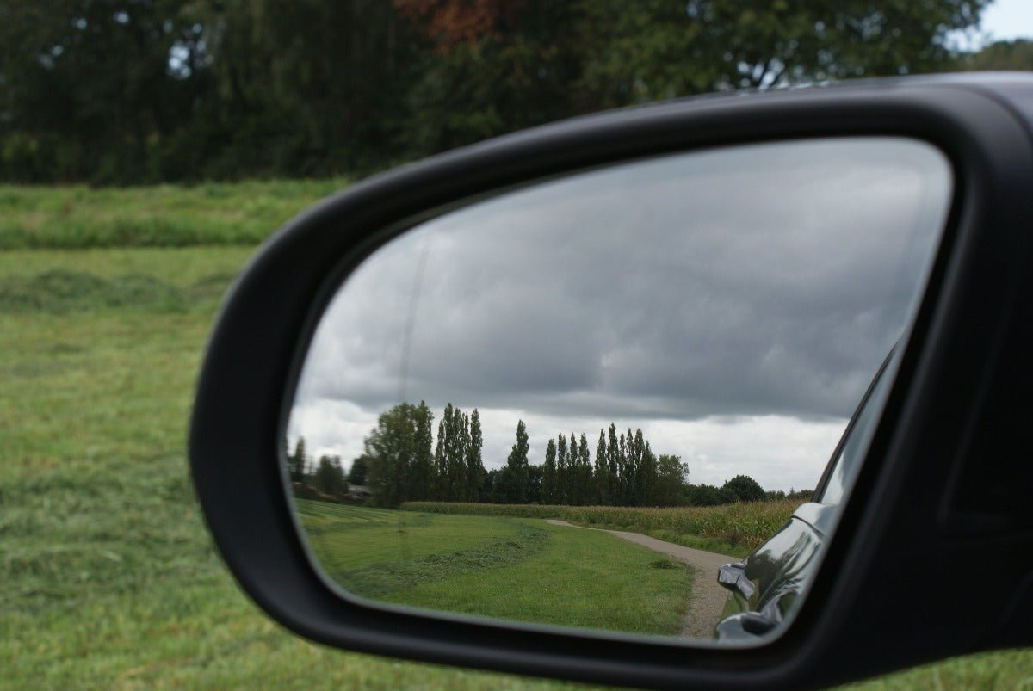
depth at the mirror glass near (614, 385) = 380 millimeters
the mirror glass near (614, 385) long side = 170 millimeters
